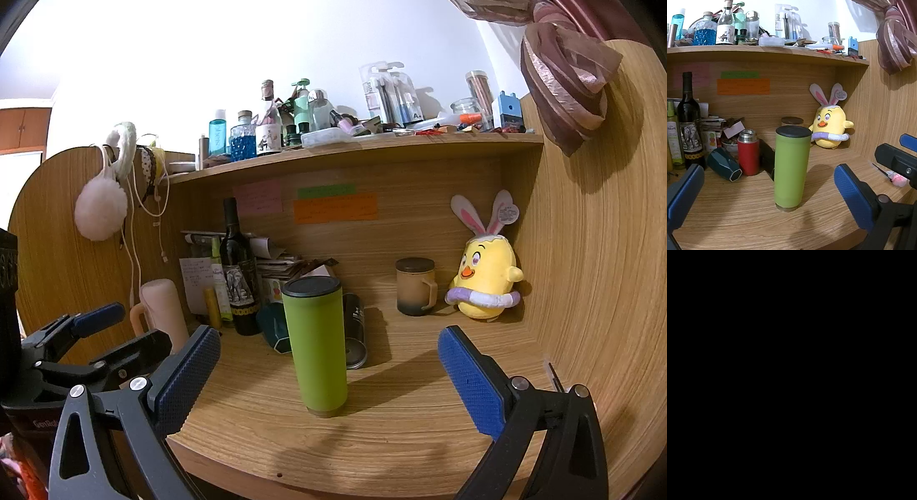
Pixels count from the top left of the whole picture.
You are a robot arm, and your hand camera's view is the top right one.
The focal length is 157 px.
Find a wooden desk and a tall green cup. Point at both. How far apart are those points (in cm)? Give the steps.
Wooden desk: at (743, 223), depth: about 26.2 cm
Tall green cup: at (790, 167), depth: about 26.8 cm
Gap in the image plane: about 15.0 cm
Depth gap = 26.8 - 26.2 = 0.6 cm
Distance = sqrt(gap in the image plane^2 + depth gap^2) = sqrt(15.0^2 + 0.6^2) = 15.0 cm
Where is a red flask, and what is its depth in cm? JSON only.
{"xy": [748, 152], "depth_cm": 41.2}
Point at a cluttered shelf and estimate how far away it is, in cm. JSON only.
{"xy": [743, 51], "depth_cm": 36.3}
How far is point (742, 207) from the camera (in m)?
0.309
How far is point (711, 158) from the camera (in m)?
0.407
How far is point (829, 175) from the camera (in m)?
0.435
